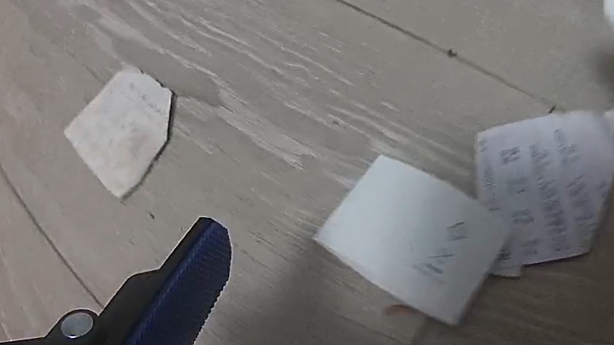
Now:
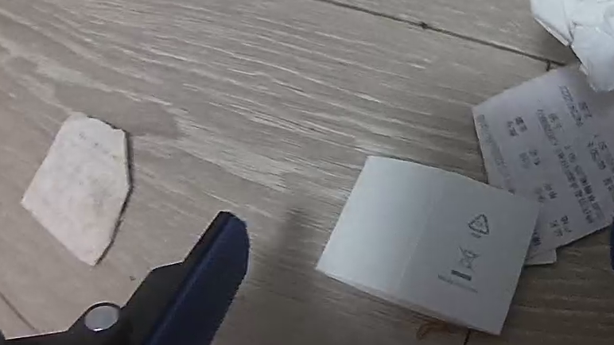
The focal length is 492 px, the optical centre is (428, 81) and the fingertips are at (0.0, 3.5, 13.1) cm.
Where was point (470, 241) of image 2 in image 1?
[448, 242]
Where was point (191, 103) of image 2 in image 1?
[235, 79]
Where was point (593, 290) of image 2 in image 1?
[543, 309]
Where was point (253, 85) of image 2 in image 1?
[292, 75]
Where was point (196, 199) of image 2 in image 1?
[222, 160]
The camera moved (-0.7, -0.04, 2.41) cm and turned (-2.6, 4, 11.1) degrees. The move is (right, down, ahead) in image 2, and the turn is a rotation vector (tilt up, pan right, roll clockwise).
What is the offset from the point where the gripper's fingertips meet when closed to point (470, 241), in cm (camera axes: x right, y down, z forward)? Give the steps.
Match in image 1: (448, 242)
Lens distortion: small
With the camera's turn undone = (448, 242) rotated by (2.6, -4, -11.1) degrees = (442, 214)
Shift in x = 442 - 470 = -28 px
Pixels from centre = 442 - 428 = 14 px
Depth = (focal length × move right - pixels from centre × move ahead) / shift = (492 × (-0.7) - 14 × 2.41) / (-28) = (-344.4 - 33.74) / (-28) = -378.14 / (-28) = 13.5 cm
Right of the camera ≈ 1.2 cm
Down from the camera ≈ 4.6 cm
Offset = (right, down, depth) - fingertips = (1.2, 4.6, 13.5) - (0.0, 3.5, 13.1) = (1.2, 1.1, 0.4) cm
Between the fingers? maybe
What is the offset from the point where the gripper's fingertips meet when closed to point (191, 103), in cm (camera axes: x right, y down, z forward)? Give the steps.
Match in image 1: (235, 79)
Lens distortion: too large to triangulate
Estimated depth ≈ 16.5 cm
Right of the camera ≈ -8.7 cm
Down from the camera ≈ 0.8 cm
Offset = (right, down, depth) - fingertips = (-8.7, 0.8, 16.5) - (0.0, 3.5, 13.1) = (-8.7, -2.7, 3.4) cm
Between the fingers? no
